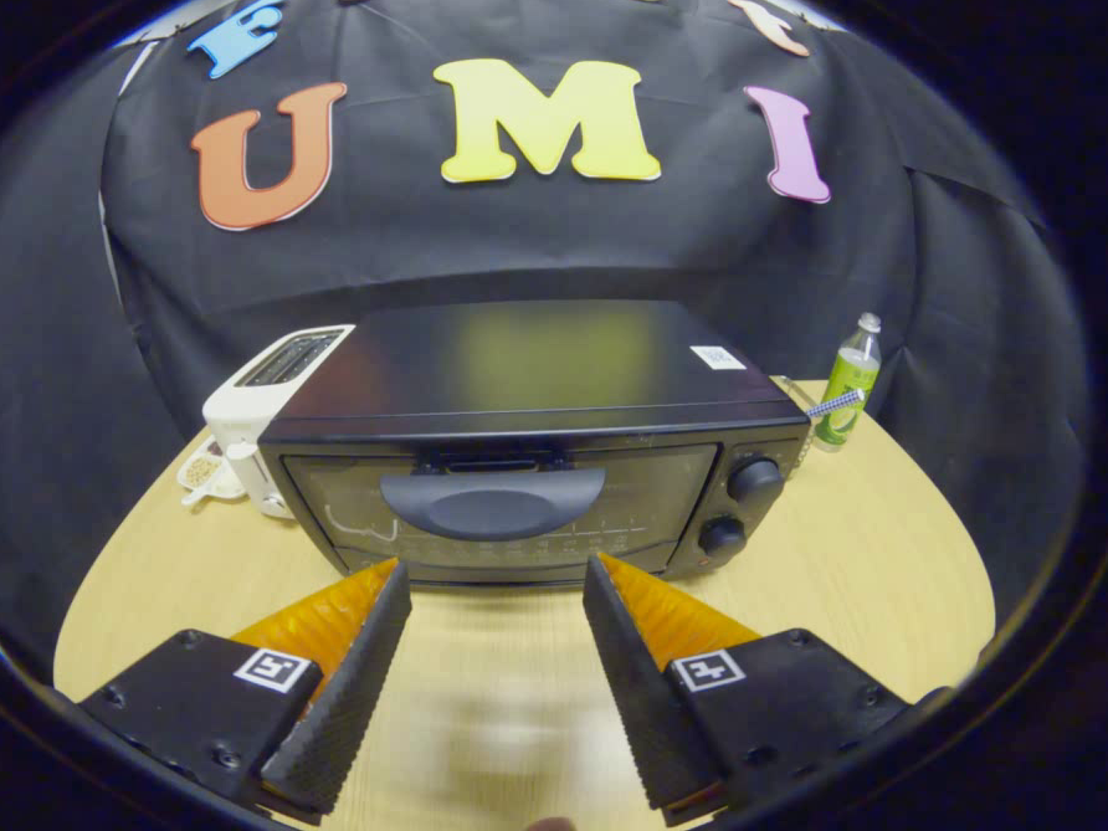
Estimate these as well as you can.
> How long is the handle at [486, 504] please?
It's 0.094 m long.
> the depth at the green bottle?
Close to 0.388 m.
